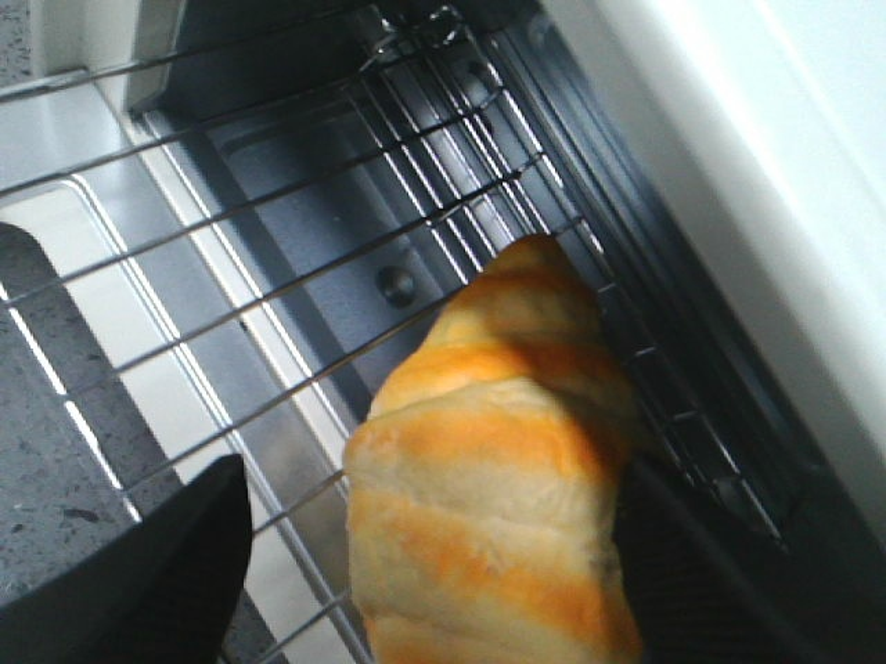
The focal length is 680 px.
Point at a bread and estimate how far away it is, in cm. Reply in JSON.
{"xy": [499, 472], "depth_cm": 13.0}
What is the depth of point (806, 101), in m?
0.067
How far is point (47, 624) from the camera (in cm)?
6.8
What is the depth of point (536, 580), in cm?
12.4
